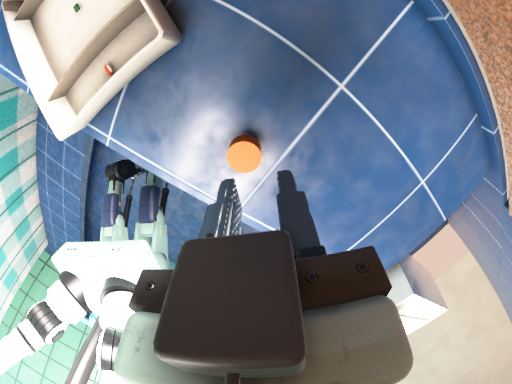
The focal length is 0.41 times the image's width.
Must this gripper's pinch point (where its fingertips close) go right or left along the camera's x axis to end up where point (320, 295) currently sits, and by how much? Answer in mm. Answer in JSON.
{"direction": "right", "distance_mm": 18}

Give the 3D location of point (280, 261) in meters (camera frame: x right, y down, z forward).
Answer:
(0.006, 0.016, 0.047)

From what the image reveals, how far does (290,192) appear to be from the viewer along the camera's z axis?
12.2 centimetres

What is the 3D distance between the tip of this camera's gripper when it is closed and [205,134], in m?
0.108

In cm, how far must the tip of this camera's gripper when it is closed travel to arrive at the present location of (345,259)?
9.9

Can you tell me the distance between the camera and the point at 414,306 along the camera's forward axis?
34.2cm

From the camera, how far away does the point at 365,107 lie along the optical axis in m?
0.202

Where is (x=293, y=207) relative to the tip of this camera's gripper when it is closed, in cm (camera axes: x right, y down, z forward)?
(1.8, 0.9, -4.7)

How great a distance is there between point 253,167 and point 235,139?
0.116ft

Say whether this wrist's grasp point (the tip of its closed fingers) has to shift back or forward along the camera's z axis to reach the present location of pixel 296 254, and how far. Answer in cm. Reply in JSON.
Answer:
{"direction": "back", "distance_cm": 7.3}

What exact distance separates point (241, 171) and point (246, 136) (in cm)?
3.8

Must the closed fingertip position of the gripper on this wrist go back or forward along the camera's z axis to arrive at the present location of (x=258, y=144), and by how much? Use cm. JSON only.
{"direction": "forward", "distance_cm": 6.3}

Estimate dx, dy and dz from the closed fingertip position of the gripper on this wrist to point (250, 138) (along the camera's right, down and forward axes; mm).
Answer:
(-8, -55, 59)

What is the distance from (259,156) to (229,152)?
0.102 ft

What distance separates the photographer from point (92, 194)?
1.275 m

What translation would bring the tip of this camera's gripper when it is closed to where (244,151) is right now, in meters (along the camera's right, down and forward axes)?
(-0.014, -0.040, 0.054)

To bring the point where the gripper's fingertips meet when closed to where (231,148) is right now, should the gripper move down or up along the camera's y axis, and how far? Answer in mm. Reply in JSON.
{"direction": "up", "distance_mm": 43}

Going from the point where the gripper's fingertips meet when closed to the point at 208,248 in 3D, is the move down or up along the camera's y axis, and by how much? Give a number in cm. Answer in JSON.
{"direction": "down", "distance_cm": 1.6}

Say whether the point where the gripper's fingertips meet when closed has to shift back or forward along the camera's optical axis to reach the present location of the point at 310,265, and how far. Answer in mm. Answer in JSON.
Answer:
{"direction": "back", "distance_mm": 90}

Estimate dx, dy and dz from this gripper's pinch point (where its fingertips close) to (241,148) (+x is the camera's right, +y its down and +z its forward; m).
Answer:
(-0.017, -0.043, 0.052)
